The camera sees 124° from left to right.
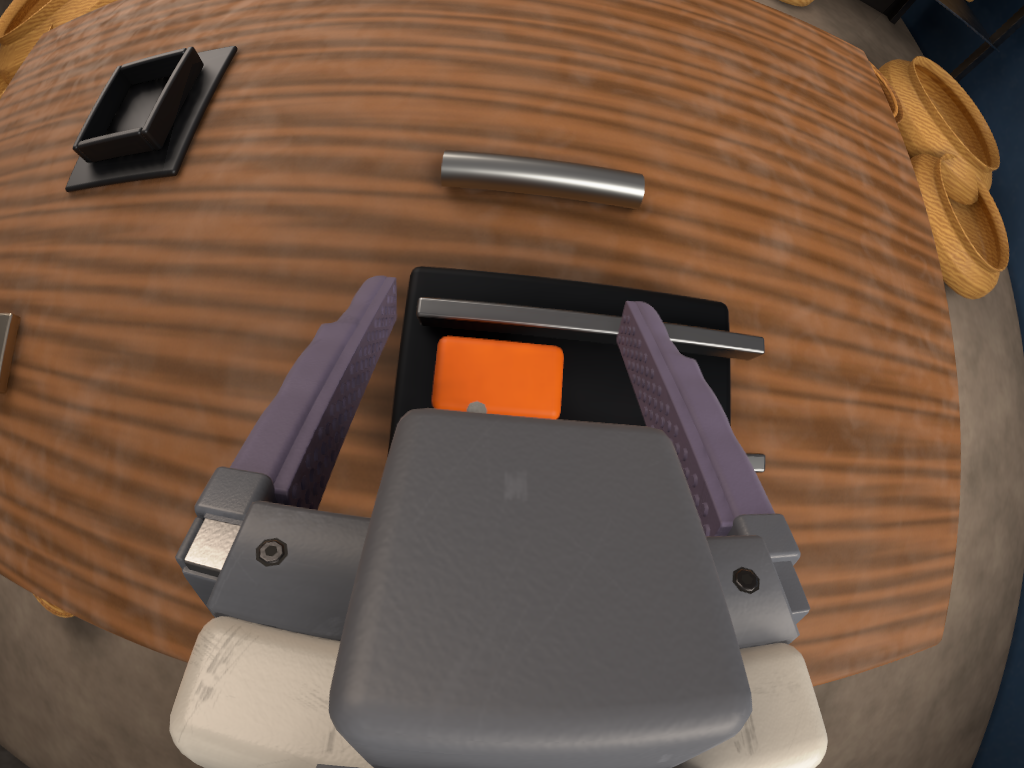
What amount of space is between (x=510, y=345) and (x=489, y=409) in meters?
0.026

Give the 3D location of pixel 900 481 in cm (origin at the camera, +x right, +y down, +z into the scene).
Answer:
(31.4, 7.9, 28.7)

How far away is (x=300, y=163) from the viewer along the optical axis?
0.292 m

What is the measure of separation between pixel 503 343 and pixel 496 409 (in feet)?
0.085

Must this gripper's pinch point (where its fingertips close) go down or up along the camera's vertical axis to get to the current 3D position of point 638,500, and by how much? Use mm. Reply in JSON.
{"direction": "down", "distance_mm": 38}

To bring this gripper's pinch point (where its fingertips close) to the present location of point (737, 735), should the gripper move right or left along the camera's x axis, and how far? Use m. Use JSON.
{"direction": "right", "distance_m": 0.027}

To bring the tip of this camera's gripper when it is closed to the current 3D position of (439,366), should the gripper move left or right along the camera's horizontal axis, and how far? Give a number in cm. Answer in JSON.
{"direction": "left", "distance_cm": 2.7}

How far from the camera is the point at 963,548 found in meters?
1.092

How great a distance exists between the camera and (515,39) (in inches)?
12.82

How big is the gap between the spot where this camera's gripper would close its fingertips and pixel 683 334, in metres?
0.102

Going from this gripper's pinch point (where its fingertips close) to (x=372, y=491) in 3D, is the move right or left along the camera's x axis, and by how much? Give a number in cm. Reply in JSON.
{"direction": "left", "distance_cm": 8.0}

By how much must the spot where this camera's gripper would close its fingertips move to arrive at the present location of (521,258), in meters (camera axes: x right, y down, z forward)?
(0.007, -0.052, 0.124)

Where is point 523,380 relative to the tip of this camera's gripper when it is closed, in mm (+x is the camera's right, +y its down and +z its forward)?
(5, 26, 14)

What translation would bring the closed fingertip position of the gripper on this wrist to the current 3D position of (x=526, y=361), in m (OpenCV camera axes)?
(0.006, 0.018, 0.015)

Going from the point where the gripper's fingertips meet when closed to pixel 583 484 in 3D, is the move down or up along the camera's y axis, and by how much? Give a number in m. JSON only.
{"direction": "down", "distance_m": 0.036}

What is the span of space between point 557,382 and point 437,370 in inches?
1.82

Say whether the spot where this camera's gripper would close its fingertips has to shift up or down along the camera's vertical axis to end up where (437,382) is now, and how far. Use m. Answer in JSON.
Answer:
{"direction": "down", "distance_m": 0.026}

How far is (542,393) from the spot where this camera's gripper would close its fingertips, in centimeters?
3.6

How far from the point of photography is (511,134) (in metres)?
0.306

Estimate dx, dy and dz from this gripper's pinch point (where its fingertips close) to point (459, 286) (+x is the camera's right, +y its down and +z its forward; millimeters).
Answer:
(-26, -23, 70)
